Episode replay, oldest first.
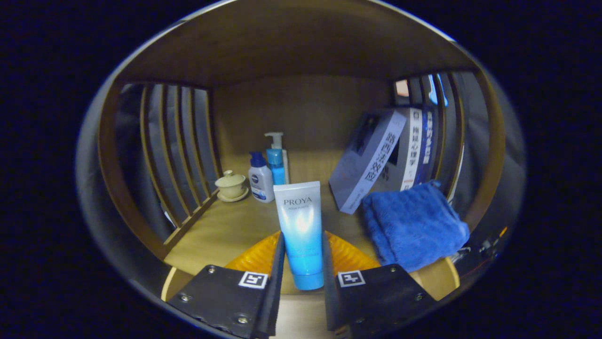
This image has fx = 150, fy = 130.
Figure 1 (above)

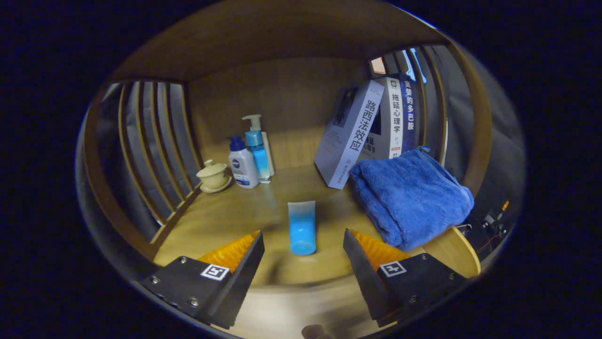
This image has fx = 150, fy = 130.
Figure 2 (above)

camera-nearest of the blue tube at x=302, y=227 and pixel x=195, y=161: blue tube at x=302, y=227
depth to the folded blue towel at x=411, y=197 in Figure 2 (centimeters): 15.7
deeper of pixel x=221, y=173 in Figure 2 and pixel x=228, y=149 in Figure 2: pixel x=228, y=149 in Figure 2
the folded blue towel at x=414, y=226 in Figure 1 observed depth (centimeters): 17.1
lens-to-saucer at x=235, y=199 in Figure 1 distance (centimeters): 36.1
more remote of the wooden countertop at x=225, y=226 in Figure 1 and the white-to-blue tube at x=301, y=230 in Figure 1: wooden countertop
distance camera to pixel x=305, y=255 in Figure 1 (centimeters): 11.6
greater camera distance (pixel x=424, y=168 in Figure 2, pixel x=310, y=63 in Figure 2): pixel x=310, y=63 in Figure 2
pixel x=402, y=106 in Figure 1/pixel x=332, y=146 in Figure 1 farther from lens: pixel x=332, y=146 in Figure 1
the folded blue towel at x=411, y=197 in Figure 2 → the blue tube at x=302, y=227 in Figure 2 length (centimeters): 14.5
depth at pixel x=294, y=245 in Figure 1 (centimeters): 12.1
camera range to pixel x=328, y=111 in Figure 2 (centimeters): 38.1
